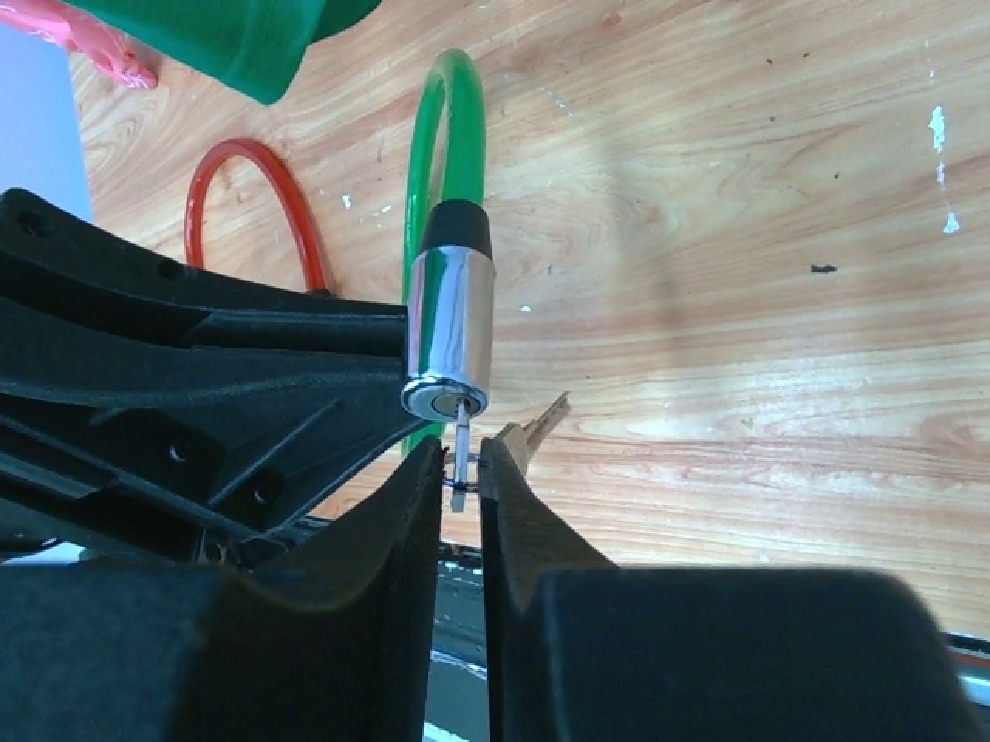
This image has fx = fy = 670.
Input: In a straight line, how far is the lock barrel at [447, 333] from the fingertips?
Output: roughly 1.1 inches
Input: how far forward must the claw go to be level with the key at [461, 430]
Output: roughly 0.4 inches
